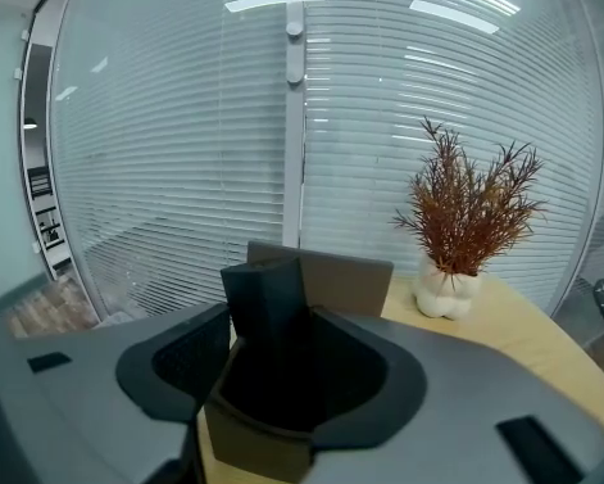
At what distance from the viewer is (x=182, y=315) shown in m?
0.072

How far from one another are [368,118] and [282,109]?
0.166 meters

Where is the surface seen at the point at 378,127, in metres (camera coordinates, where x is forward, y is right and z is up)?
(0.316, 0.150, 0.207)

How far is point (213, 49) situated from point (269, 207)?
38.5 centimetres

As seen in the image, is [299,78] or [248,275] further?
[299,78]

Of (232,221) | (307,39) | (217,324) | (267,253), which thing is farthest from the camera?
(232,221)

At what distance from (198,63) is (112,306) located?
1.160 m

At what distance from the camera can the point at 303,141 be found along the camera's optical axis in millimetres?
331

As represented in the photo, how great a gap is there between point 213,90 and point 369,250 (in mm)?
492

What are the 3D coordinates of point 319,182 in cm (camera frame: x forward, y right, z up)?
(37.1, 3.7, 11.5)

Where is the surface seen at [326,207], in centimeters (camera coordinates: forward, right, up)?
(39.2, 5.1, 7.0)

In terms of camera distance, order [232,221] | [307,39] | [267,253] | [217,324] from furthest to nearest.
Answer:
[232,221] → [307,39] → [267,253] → [217,324]

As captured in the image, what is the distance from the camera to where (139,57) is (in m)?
0.259

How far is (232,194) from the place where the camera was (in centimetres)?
40.8

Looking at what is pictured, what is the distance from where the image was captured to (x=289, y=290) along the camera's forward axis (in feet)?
0.310

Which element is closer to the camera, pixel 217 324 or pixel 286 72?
pixel 217 324

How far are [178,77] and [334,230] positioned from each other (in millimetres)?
509

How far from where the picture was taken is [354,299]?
0.106m

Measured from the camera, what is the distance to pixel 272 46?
26.6 cm

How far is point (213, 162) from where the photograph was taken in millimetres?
380

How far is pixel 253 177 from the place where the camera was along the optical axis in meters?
0.388

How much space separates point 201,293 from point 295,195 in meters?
0.427

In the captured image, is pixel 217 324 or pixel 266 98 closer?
pixel 217 324
